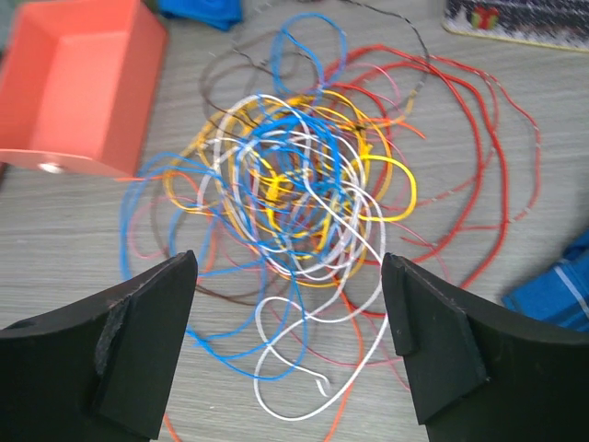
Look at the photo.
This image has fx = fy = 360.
the blue checked cloth at 555,298 left/right of gripper = right
the blue checked cloth at 555,298 approach depth from the fingertips = 3.7 cm
